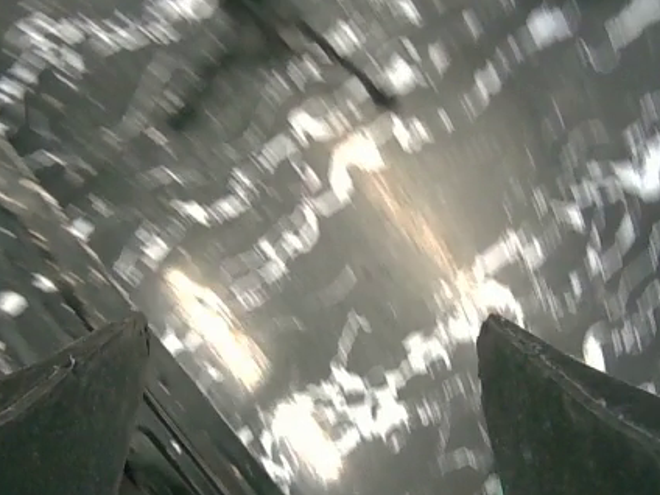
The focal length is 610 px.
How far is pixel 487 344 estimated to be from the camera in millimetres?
141

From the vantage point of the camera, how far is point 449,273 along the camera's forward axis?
0.44 meters

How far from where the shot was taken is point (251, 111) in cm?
43.6

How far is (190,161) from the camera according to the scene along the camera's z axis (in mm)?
436

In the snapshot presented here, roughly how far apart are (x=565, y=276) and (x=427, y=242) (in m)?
0.10

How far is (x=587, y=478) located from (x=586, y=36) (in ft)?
1.37

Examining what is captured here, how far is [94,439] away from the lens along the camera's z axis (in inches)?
4.46

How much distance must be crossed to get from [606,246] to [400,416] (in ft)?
0.62

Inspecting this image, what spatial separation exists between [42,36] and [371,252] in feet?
0.94

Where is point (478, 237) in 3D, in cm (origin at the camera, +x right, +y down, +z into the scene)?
(10.5, -0.7, 43.5)

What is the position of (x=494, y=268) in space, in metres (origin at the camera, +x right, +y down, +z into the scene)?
(0.116, 0.015, 0.435)

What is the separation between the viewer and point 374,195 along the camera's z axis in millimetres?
436

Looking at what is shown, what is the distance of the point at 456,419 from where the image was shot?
1.430ft

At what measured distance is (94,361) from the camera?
0.374 ft

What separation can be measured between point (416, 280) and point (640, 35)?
23.6 centimetres

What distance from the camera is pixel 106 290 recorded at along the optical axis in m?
0.44

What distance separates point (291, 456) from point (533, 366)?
1.168ft

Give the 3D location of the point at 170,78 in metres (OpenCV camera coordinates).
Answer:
(-0.115, -0.121, 0.436)
